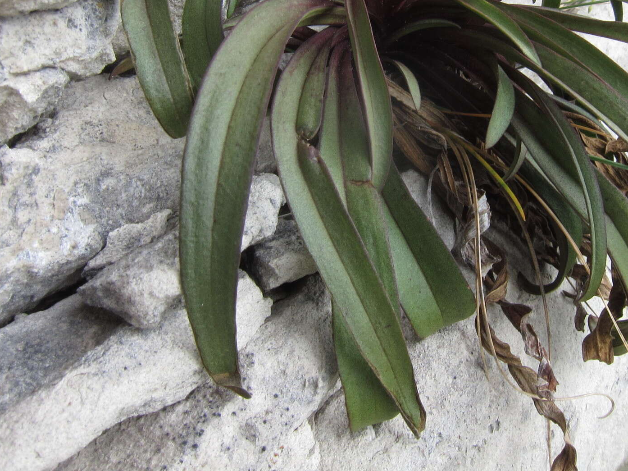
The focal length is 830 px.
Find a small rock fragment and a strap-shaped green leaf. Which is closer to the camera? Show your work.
Small rock fragment: pixel (280, 258), depth ≈ 37.9 cm
Strap-shaped green leaf: pixel (342, 249), depth ≈ 33.2 cm
Comparison: 33.2 < 37.9
Closer to the camera: strap-shaped green leaf
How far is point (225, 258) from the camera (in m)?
0.315
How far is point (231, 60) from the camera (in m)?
0.336
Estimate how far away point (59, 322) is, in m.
0.362
